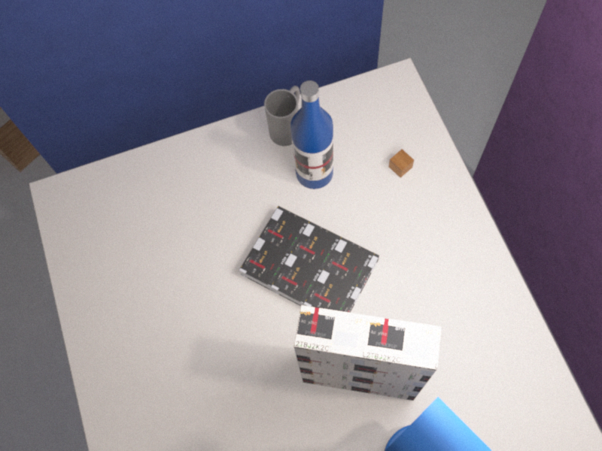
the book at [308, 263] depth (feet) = 4.2
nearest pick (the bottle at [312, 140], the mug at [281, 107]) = bottle
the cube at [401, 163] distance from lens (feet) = 4.4
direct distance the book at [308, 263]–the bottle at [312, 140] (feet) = 0.8
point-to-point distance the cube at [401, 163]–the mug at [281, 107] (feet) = 0.9
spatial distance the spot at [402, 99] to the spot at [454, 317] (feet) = 1.6
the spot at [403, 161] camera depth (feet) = 4.4
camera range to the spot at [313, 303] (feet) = 4.1
